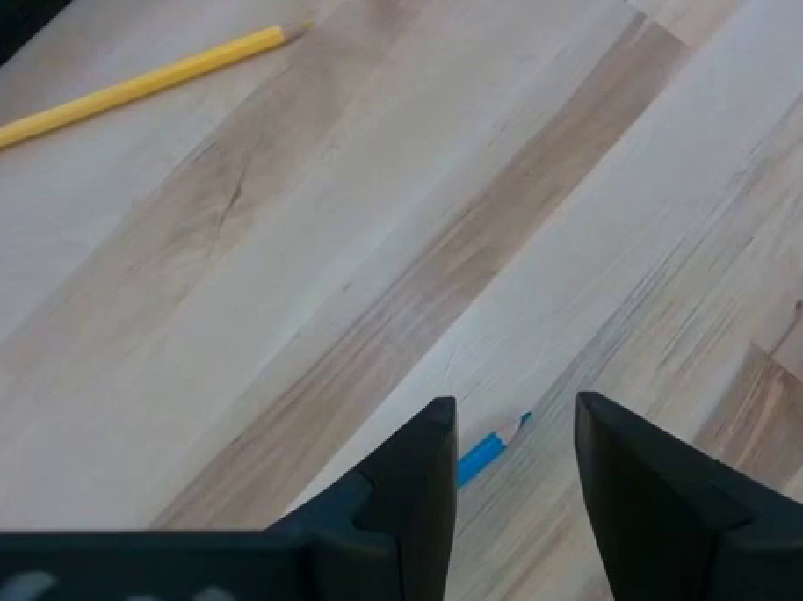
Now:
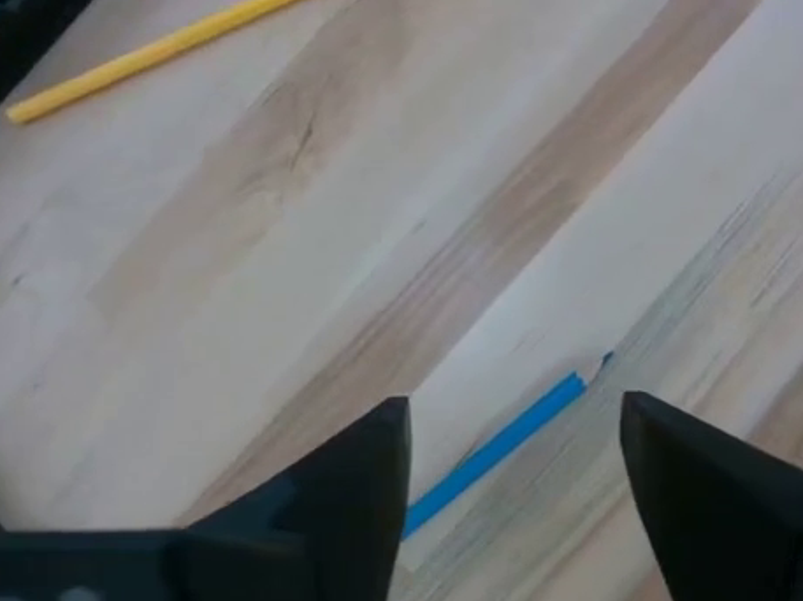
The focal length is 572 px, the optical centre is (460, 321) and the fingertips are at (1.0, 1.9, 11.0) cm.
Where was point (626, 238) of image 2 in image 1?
[544, 301]
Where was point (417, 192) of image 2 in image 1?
[345, 252]
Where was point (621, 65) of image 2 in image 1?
[540, 139]
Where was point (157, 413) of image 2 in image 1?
[67, 476]
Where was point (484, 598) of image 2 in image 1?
out of view
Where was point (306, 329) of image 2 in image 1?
[230, 388]
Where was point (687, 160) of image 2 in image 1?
[601, 229]
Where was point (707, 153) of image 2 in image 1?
[618, 223]
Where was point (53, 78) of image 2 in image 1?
out of view
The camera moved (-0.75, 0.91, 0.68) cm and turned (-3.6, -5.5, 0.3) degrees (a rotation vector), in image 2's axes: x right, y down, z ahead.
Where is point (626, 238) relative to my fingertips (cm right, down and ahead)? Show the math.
Match in image 1: (544, 301)
Lens distortion: small
Corrected for the turn = (544, 301) rotated by (3.6, 5.5, -0.3) degrees = (601, 264)
Disparity in y = 264 - 238 = 26 px
Pixels from centre = 264 - 321 = -57 px
Depth = (focal length · move down - pixels from centre · move ahead) / disparity = (572 · 0.91 - (-57) · 0.68) / 26 = (520.52 - (-38.76)) / 26 = 559.28 / 26 = 21.5 cm
Right of the camera = (x - centre x) · depth / focal length = (626 - 460) · 21.5 / 572 = 6.2 cm
Down from the camera = (y - centre y) · depth / focal length = (238 - 321) · 21.5 / 572 = -3.1 cm
Offset = (right, down, depth) - fingertips = (6.2, -3.1, 21.5) - (1.0, 1.9, 11.0) = (5.2, -5.0, 10.5) cm
If I closed now, would that point be between the fingertips? no
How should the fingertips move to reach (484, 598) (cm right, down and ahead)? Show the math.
Match in image 1: out of view, so can't triangulate
Depth by eye ≈ 19.9 cm
Right of the camera = (x - centre x) · depth / focal length = (484 - 460) · 19.9 / 572 = 0.8 cm
Down from the camera = (y - centre y) · depth / focal length = (598 - 321) · 19.9 / 572 = 9.6 cm
Offset = (right, down, depth) - fingertips = (0.8, 9.6, 19.9) - (1.0, 1.9, 11.0) = (-0.2, 7.7, 8.9) cm
If I closed now, would that point be between the fingertips? no
